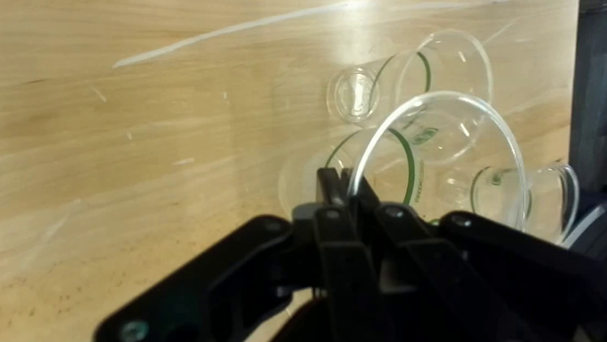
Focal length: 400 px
[request] What's farther from the viewpoint: the spot at (x=324, y=223) or the spot at (x=551, y=4)?
[reply] The spot at (x=551, y=4)
[request] Which of the spot at (x=107, y=339) and the spot at (x=443, y=39) is at the greater distance from the camera?
[reply] The spot at (x=443, y=39)
[request] Depth of the spot at (x=114, y=297) from the viewer?
[reply] About 0.299 m
[request] What distance is the spot at (x=385, y=91) from the camera at?
[reply] About 0.371 m
[request] What's the range from the camera to the spot at (x=473, y=21)?
[reply] About 0.402 m
[request] Taking depth into account, what's the distance between the spot at (x=443, y=39) and the spot at (x=114, y=297)?
[reply] About 0.367 m
[request] What's the distance between the spot at (x=551, y=4) and the spot at (x=473, y=21)?
[reply] About 0.115 m
